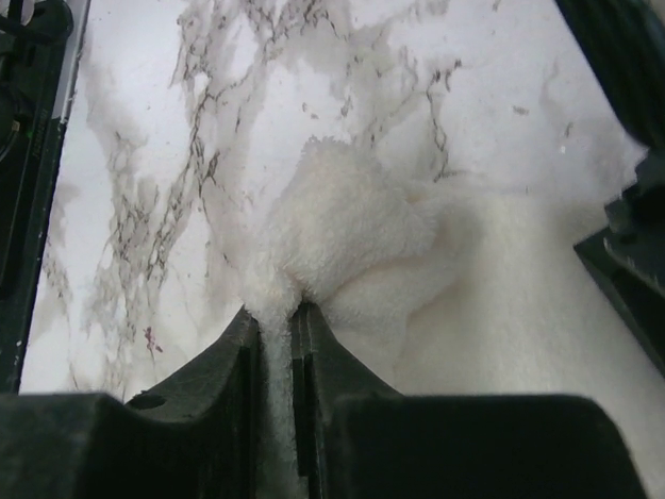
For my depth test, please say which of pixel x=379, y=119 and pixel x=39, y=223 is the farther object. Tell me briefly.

Pixel x=39, y=223 sits farther back.

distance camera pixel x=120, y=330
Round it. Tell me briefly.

About 21 centimeters from the camera.

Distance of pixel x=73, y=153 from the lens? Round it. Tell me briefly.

Pixel x=73, y=153 sits about 26 centimeters away.

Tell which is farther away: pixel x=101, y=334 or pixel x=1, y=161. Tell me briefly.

Pixel x=1, y=161 sits farther back.

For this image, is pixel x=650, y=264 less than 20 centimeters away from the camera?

yes

